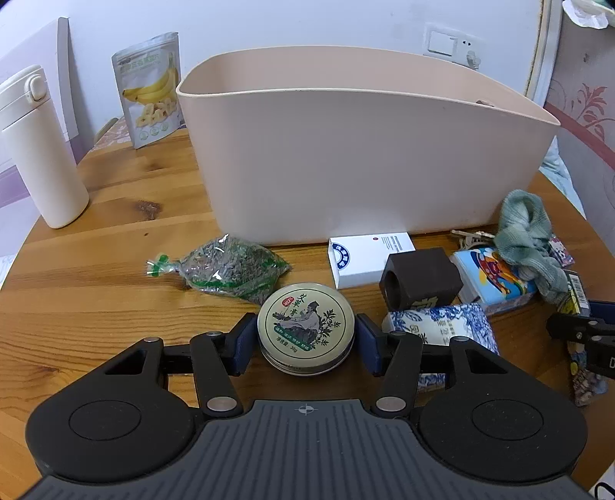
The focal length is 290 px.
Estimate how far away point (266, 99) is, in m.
0.115
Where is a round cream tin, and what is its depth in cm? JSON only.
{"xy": [306, 323], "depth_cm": 13.4}
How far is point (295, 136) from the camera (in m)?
0.133
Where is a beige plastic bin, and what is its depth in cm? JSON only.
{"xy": [312, 143], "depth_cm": 13.7}
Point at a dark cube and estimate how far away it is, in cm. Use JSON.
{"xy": [419, 278], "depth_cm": 15.3}
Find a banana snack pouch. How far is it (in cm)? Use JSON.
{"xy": [146, 68], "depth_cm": 28.1}
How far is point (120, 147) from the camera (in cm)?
35.4
